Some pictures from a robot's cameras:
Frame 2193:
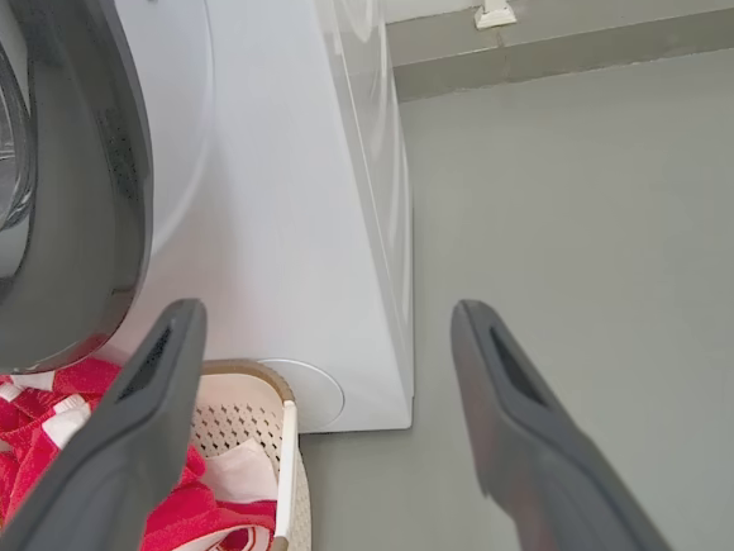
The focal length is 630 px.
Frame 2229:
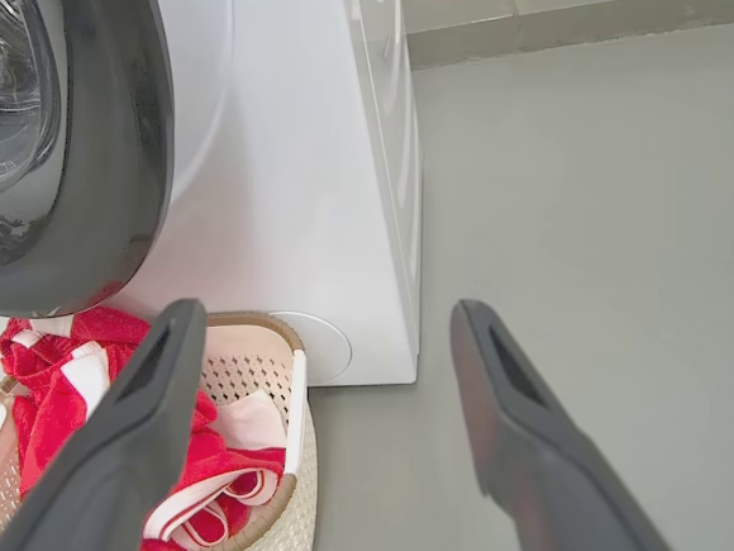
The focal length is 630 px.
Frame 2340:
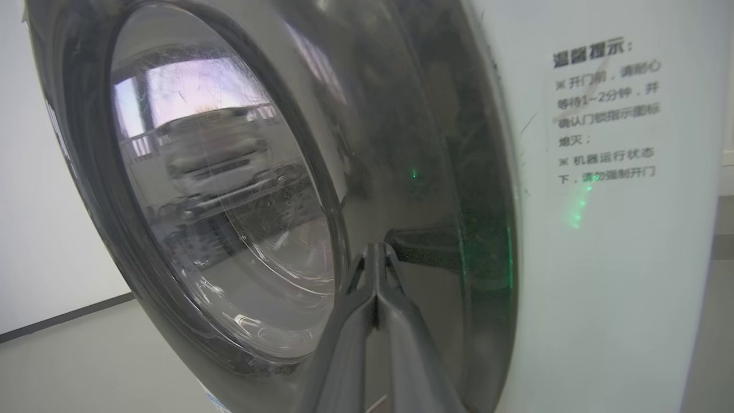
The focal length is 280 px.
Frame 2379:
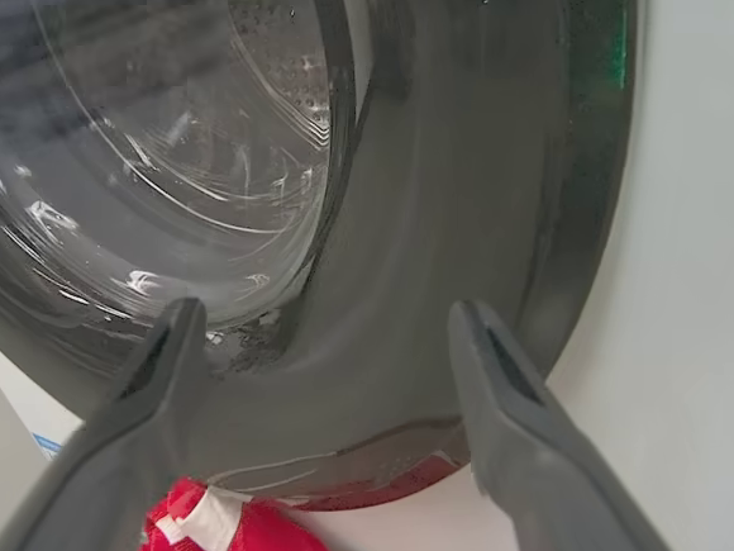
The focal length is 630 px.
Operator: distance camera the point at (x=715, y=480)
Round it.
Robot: about 23 centimetres
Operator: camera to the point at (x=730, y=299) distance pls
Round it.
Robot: about 19 centimetres
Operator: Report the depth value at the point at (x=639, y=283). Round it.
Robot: about 20 centimetres
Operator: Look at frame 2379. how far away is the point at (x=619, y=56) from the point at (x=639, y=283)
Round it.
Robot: about 7 centimetres
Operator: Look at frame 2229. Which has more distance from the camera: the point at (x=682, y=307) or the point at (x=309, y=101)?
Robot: the point at (x=682, y=307)
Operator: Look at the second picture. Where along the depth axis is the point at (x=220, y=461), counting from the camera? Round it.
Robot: about 49 centimetres
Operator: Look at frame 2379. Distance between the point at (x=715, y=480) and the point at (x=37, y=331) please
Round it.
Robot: about 35 centimetres
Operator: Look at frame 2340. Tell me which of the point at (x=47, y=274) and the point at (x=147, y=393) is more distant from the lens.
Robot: the point at (x=47, y=274)
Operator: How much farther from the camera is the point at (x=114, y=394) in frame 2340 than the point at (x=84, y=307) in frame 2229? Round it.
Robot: 24 centimetres
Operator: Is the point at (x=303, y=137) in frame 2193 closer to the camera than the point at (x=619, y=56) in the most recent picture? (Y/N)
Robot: N
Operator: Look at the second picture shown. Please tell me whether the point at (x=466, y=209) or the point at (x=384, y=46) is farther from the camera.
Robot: the point at (x=466, y=209)
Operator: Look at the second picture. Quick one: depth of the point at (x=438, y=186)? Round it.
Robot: about 86 centimetres
